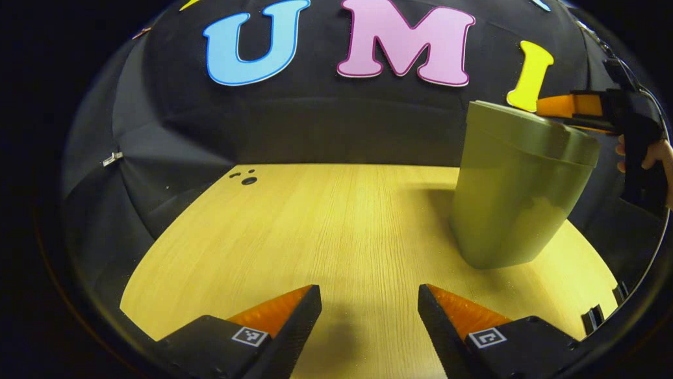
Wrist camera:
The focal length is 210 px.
[INFO] closest to lens, the spot at pixel (379,226) or the spot at pixel (256,288): spot at pixel (256,288)
[INFO] camera-nearest of the spot at pixel (354,166) and the spot at pixel (263,252): spot at pixel (263,252)
[INFO] estimated 3D distance, the spot at pixel (379,226) to the spot at pixel (263,252) (millimetres): 239
[INFO] the spot at pixel (392,291) distance from the spot at pixel (295,134) (millimetres): 541
